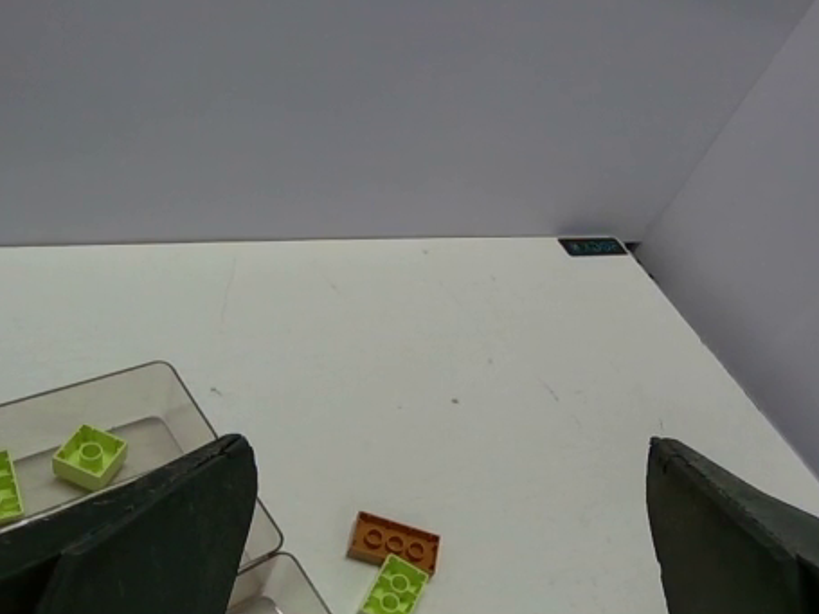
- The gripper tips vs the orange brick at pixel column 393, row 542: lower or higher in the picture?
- Higher
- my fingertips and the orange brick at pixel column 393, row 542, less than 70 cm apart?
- Yes
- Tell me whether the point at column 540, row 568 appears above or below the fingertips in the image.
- Below
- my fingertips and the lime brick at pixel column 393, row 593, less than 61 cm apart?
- Yes
